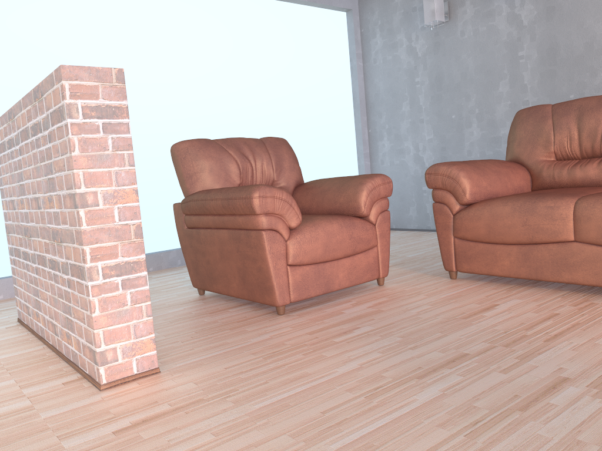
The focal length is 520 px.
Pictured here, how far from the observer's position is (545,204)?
243 cm

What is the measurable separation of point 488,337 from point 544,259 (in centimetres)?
76

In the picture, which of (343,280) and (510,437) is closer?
(510,437)

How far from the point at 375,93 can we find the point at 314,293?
3.44m

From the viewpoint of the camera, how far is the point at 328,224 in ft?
8.59

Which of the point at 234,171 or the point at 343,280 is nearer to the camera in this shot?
the point at 343,280

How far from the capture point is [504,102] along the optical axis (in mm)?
4362

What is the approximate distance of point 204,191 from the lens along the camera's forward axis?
2.72 metres

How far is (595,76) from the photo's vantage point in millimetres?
3789

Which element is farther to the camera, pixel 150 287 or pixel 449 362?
pixel 150 287

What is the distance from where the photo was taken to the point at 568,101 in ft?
10.2

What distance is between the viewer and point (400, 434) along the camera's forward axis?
1.27 metres

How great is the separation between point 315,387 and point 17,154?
5.54 feet

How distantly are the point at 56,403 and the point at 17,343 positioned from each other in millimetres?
906

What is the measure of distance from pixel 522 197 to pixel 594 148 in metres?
0.69

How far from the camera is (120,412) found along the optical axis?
5.05 feet

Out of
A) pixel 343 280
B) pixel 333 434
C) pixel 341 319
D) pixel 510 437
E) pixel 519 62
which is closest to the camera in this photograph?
pixel 510 437

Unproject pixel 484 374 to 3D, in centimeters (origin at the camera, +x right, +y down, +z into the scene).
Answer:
(56, 45, 158)

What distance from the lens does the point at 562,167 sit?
9.67 ft

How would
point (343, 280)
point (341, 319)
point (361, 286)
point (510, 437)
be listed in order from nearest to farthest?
point (510, 437), point (341, 319), point (343, 280), point (361, 286)

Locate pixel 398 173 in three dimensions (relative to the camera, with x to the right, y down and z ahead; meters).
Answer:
(1.00, -0.53, 5.35)

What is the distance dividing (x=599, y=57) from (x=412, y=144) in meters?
1.80

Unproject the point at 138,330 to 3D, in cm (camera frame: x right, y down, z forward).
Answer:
(-56, 36, 180)
